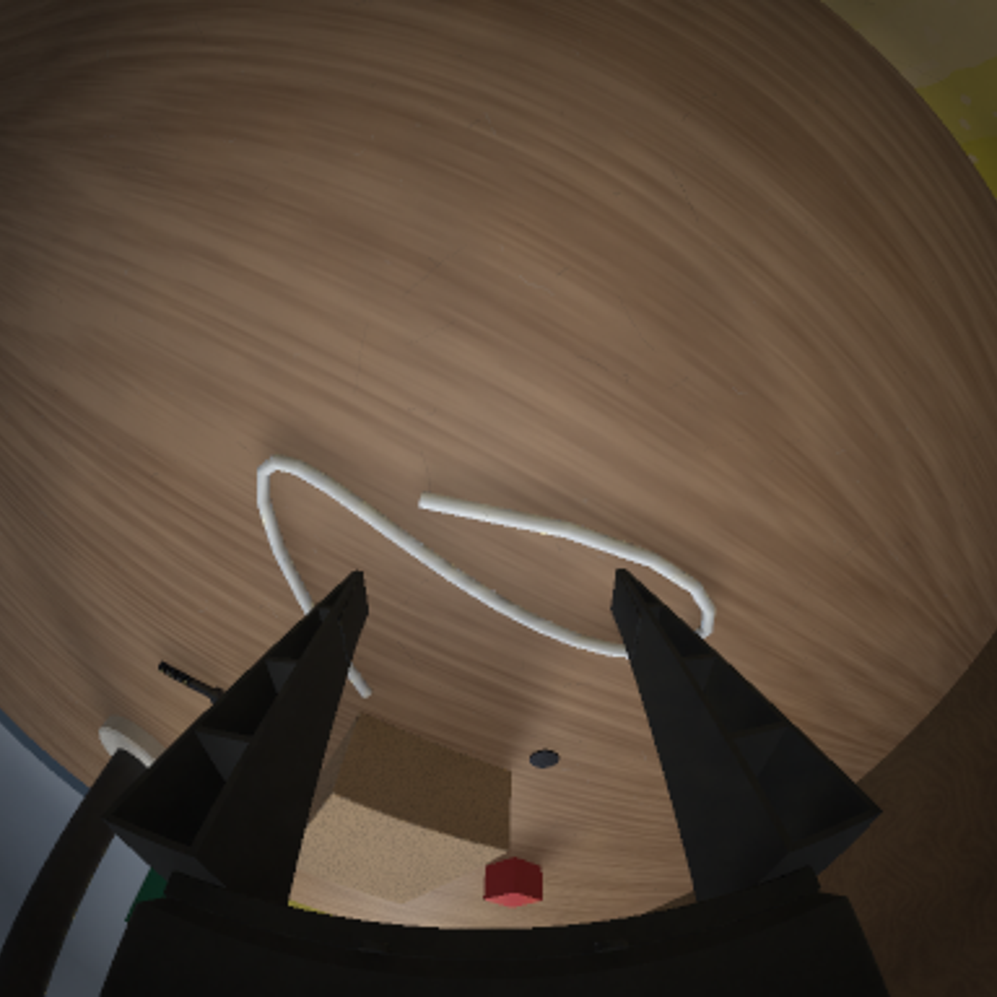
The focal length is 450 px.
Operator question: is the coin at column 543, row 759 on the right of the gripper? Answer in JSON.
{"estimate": true}
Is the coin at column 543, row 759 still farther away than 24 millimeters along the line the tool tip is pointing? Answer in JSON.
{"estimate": true}
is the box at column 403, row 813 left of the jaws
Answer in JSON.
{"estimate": true}
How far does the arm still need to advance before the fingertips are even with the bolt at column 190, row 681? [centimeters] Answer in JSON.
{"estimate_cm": 4.5}
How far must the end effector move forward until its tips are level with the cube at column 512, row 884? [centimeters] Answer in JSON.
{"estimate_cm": 1.9}
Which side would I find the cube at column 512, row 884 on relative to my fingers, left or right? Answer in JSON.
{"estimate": "right"}
